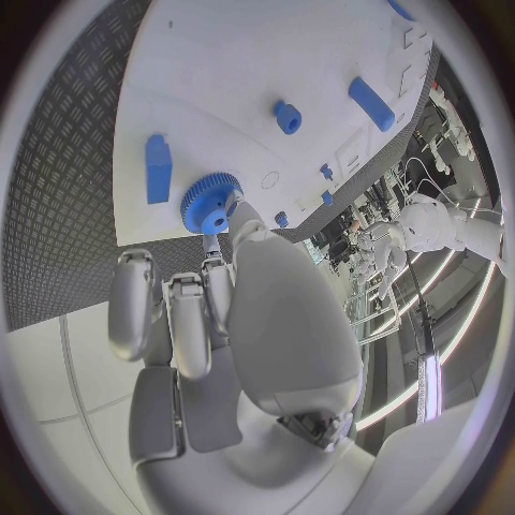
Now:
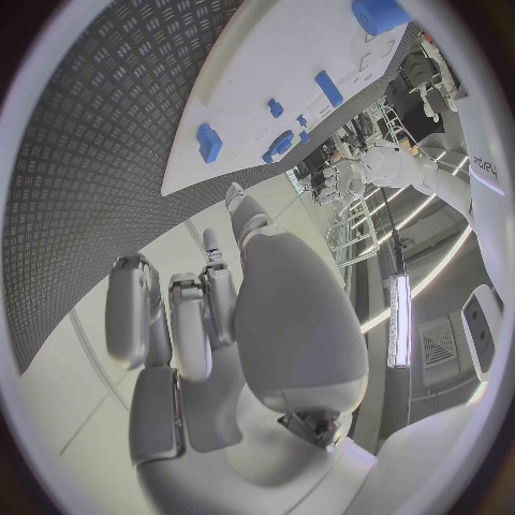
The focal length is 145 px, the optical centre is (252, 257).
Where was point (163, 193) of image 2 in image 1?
[119, 243]
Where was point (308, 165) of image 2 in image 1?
[326, 235]
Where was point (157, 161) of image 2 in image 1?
[95, 195]
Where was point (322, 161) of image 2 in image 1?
[341, 231]
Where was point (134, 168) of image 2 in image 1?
[67, 196]
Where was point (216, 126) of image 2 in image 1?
[182, 144]
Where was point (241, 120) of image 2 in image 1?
[232, 144]
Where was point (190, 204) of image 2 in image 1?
[175, 265]
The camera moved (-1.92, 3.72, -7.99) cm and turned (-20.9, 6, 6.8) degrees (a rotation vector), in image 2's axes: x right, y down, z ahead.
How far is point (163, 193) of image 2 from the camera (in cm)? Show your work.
In image 1: (119, 243)
Lens distortion: too large to triangulate
Estimated depth ≈ 16.2 cm
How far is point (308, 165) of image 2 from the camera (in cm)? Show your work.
In image 1: (326, 235)
Lens distortion: too large to triangulate
Estimated depth ≈ 177.3 cm
